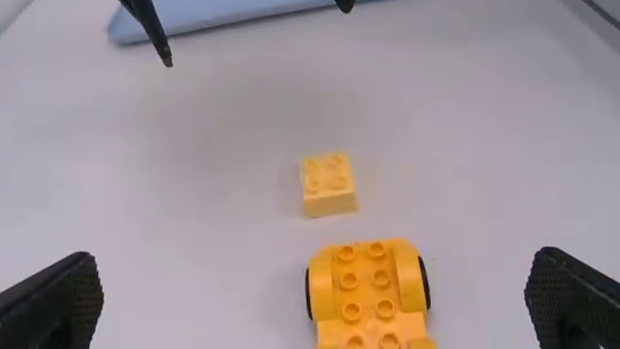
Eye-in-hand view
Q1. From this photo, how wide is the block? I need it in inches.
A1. 1.3

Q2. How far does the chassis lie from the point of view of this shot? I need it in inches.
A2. 8.3

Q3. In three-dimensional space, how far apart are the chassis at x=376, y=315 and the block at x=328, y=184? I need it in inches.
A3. 3.6

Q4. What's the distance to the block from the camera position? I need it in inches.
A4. 11.1

